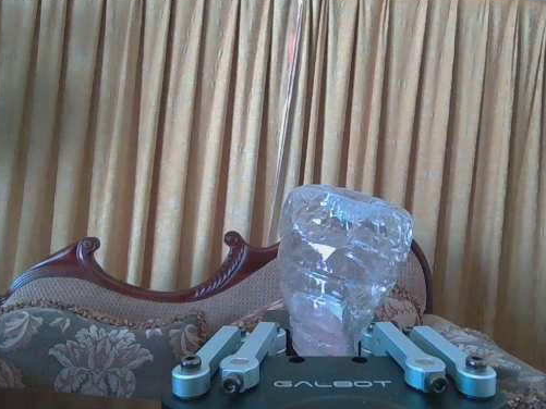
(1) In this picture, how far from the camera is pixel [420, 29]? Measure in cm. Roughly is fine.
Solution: 228
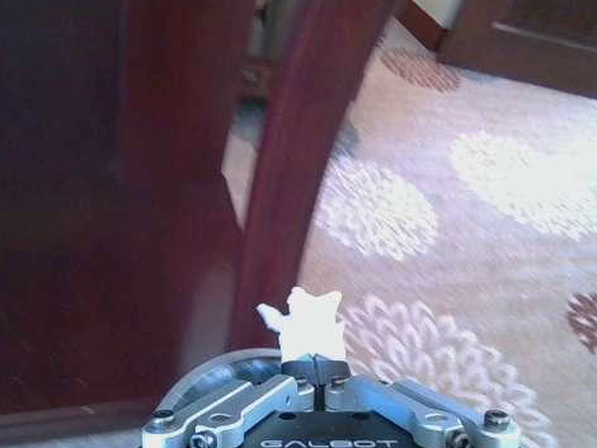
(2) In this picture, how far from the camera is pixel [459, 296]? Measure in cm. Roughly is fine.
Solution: 99
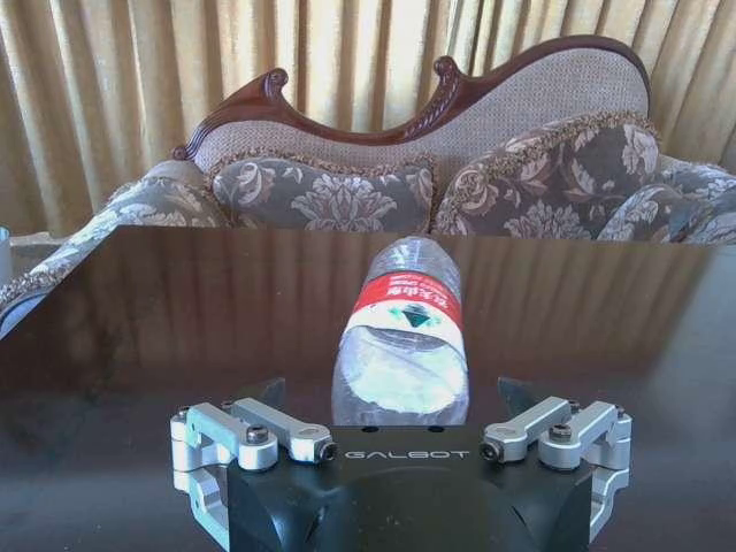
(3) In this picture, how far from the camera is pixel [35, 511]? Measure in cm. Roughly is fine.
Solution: 19
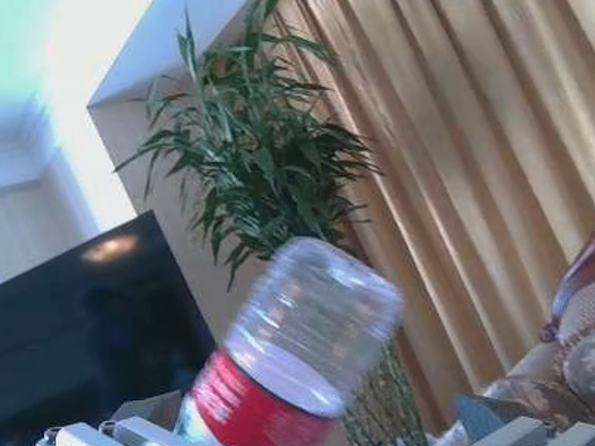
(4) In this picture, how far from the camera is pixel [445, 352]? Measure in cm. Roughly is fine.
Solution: 266
